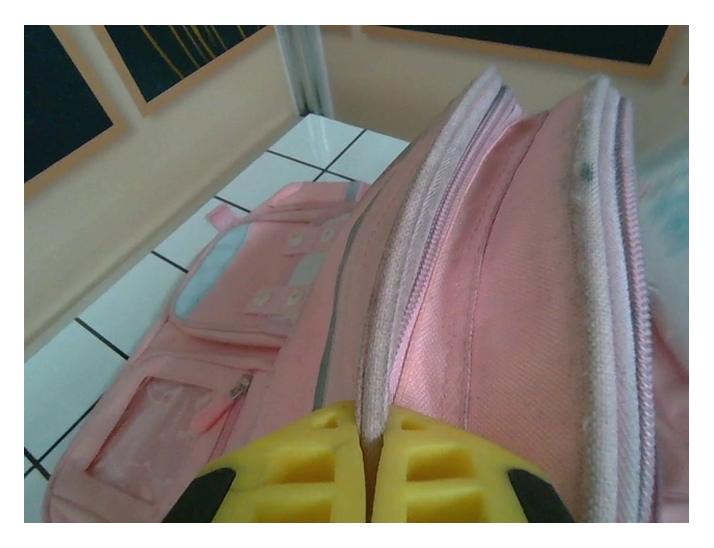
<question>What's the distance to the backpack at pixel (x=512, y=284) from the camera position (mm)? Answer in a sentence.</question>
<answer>It's roughly 99mm from the lens.</answer>
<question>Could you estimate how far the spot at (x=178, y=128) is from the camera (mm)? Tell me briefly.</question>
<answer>About 473mm from the camera.</answer>
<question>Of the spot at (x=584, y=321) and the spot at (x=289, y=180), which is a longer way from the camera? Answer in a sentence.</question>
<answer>I think the spot at (x=289, y=180).</answer>
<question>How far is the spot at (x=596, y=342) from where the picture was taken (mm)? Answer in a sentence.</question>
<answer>The camera is 82mm from the spot at (x=596, y=342).</answer>
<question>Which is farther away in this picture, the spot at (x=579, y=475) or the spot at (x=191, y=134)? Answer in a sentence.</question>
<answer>The spot at (x=191, y=134) is farther.</answer>
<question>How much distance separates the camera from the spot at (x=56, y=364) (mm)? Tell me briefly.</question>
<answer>Roughly 380mm from the viewpoint.</answer>
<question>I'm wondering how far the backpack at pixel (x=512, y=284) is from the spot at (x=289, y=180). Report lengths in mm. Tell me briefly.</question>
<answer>439mm or so.</answer>
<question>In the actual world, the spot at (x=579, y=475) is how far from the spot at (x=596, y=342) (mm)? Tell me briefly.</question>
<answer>Around 25mm, point to point.</answer>
